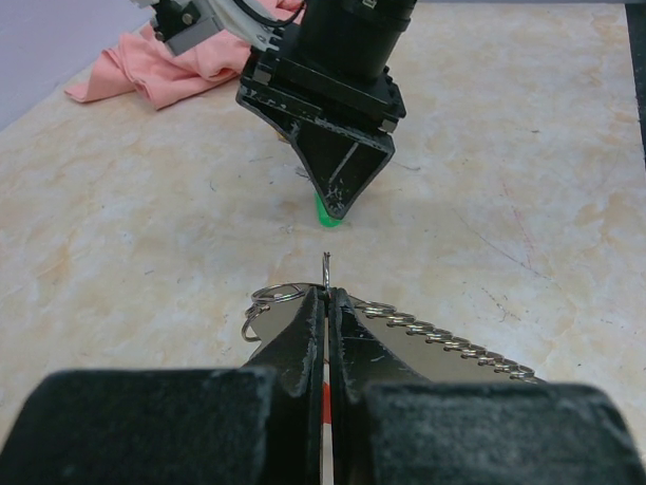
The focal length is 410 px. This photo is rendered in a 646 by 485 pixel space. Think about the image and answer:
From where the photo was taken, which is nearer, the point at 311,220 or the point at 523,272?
the point at 523,272

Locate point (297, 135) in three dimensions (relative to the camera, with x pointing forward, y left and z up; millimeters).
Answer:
(260, 16, 67)

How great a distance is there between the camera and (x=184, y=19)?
0.744 feet

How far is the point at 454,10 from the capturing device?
0.56 metres

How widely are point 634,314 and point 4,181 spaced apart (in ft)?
1.93

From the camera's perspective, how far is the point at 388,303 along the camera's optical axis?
0.29 metres

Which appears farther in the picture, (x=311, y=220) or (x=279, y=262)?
(x=311, y=220)

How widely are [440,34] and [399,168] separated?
0.26 m

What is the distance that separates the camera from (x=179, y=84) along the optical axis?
498 millimetres

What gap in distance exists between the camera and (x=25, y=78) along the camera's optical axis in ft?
1.78

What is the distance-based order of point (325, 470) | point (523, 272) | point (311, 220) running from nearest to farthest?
point (325, 470) < point (523, 272) < point (311, 220)

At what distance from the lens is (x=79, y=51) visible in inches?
23.80

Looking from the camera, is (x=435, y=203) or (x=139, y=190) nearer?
(x=435, y=203)

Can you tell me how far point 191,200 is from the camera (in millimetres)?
385

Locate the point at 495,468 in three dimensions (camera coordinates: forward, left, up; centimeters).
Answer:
(2.9, -1.2, -1.6)

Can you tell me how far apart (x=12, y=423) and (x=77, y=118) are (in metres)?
0.38

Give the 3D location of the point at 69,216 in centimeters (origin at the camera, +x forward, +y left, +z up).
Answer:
(39.5, 24.4, 2.5)

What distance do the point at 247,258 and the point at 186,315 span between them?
0.06 m

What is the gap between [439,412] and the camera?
0.104 feet

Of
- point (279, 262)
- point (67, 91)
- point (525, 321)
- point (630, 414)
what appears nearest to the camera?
point (630, 414)

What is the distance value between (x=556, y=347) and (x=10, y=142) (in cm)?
61.2

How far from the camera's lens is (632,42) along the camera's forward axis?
0.46 m

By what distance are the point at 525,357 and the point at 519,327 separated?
0.069 ft
